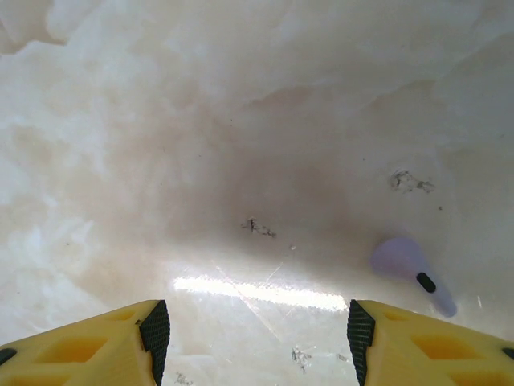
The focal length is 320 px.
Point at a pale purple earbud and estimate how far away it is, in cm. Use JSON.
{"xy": [398, 257], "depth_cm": 10.7}
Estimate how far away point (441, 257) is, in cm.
10.3
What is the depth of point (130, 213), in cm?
13.1
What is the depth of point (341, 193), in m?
0.11
